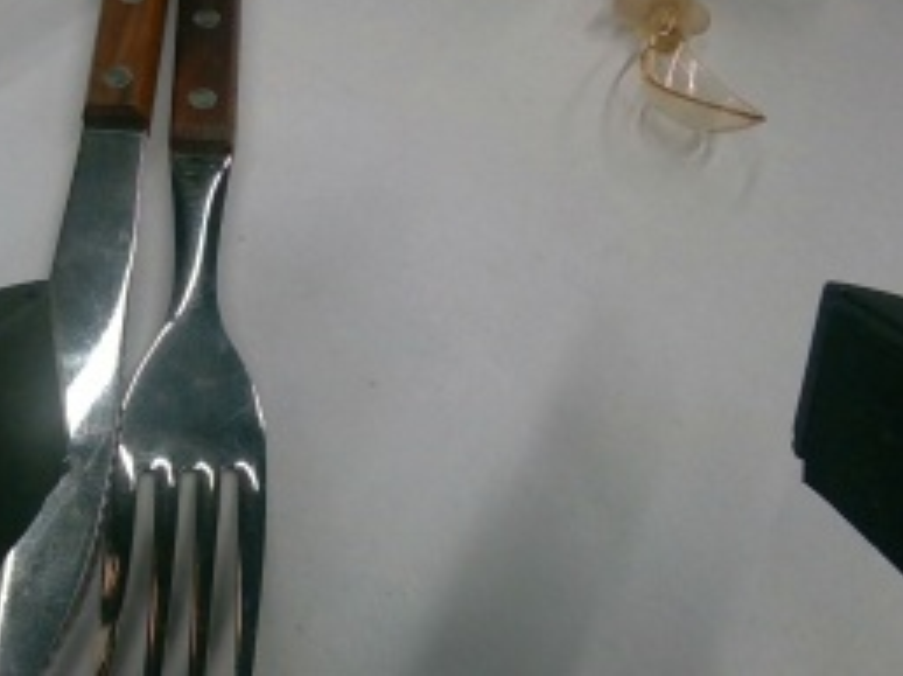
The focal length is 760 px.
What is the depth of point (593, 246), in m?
0.163
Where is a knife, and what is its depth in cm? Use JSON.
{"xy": [54, 558], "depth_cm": 11.1}
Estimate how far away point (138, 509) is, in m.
0.117
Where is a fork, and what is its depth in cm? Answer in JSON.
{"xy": [194, 439], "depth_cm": 12.4}
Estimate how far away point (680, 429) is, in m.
0.140
